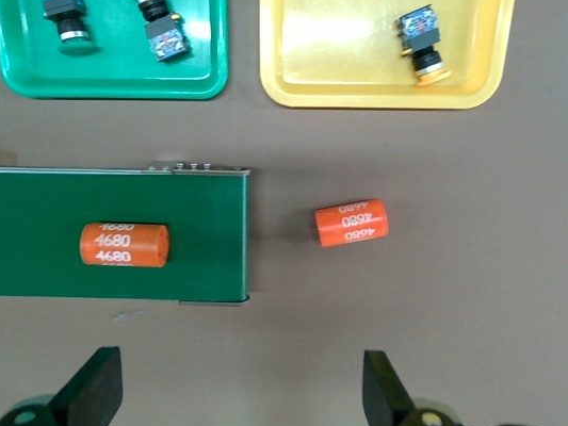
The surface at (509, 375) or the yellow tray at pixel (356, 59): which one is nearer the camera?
The yellow tray at pixel (356, 59)
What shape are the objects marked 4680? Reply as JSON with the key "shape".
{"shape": "cylinder"}
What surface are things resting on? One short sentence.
They are on a plain, flat grey-brown surface.
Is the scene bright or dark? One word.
Bright
